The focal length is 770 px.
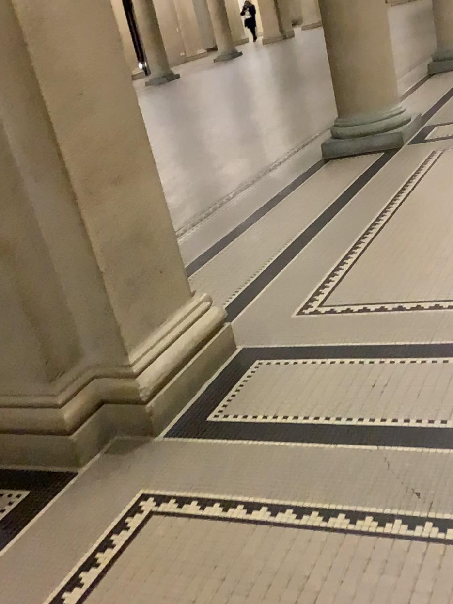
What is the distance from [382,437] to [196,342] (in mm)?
1011

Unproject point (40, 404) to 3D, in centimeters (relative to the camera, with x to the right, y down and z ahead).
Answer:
(-66, 36, 275)

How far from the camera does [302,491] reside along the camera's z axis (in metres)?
2.28

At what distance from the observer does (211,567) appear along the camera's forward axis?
2.04 metres

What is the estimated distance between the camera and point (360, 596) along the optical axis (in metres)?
1.80

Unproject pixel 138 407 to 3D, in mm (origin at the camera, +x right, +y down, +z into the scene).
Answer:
(-327, 396, 2888)

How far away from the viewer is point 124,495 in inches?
97.9

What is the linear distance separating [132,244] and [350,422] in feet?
3.49

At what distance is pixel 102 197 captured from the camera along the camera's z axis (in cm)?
278

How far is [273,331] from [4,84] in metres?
1.51

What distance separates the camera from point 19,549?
7.66 feet

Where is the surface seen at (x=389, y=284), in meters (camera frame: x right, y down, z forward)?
(0.77, -0.08, 3.64)

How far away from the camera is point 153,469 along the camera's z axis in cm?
259

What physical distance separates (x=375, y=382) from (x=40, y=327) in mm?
1214

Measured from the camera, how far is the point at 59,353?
111 inches

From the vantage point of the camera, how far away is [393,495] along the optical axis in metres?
2.17
